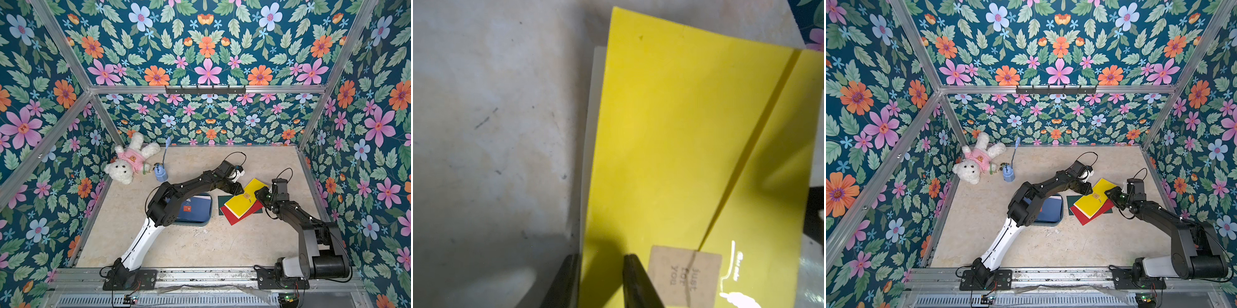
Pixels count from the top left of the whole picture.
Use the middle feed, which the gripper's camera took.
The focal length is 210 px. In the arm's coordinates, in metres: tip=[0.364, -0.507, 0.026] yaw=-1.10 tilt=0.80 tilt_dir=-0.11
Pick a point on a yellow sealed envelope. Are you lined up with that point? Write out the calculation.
Yellow sealed envelope: pixel (687, 136)
Where the gripper would land if it went straight down: (597, 258)
Gap right in the image: about 0.029 m
Gap up in the image: about 0.053 m
Image right, in the arm's axes = (cos(yaw), sin(yaw)) = (cos(-1.10), sin(-1.10)) = (0.454, -0.891)
Image up, in the arm's axes = (-sin(yaw), cos(yaw)) = (0.891, 0.454)
Move = gap right * image right + gap up * image up = 0.029 * (0.454, -0.891) + 0.053 * (0.891, 0.454) = (0.060, -0.002) m
Target = tip + move = (0.364, -0.507) + (0.060, -0.002) = (0.424, -0.509) m
Length of the move = sqrt(0.060^2 + (-0.002)^2) = 0.060 m
Lined up (within 0.02 m)? 0.060 >= 0.02, so no
